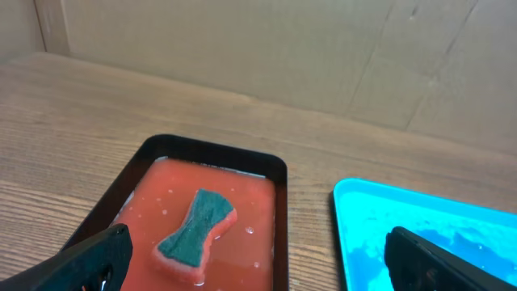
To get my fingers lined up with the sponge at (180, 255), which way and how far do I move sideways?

About 6.9 centimetres to the left, I think.

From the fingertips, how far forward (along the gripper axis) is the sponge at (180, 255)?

About 9.4 centimetres along the axis.

